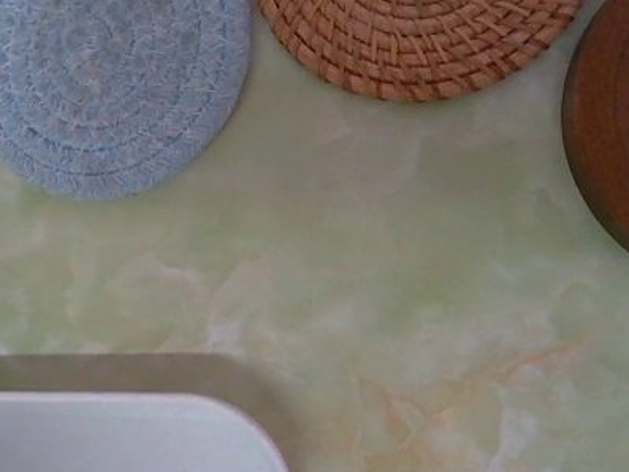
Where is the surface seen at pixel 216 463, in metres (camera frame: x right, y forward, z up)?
(-0.031, 0.191, -0.073)

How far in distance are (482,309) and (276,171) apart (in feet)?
0.26

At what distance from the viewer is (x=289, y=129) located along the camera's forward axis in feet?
0.67

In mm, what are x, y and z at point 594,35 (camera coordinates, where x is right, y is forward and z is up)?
(80, 191, 58)

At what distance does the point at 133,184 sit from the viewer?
20.0 cm

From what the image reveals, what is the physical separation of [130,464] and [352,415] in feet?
0.24

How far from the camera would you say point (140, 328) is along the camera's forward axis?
7.93 inches

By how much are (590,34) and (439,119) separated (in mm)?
47

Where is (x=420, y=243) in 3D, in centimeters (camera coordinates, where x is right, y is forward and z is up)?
(3.3, 19.8, -0.3)

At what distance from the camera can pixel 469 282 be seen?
195 mm

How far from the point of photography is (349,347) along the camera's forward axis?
7.70 inches

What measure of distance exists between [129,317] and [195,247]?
0.108 ft

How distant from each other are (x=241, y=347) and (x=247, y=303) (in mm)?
15

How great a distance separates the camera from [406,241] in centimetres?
19.8

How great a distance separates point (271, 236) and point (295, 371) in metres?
0.04

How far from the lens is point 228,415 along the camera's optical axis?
0.18 metres

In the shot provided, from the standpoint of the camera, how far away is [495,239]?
19.6cm

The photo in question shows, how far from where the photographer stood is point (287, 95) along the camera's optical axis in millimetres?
206
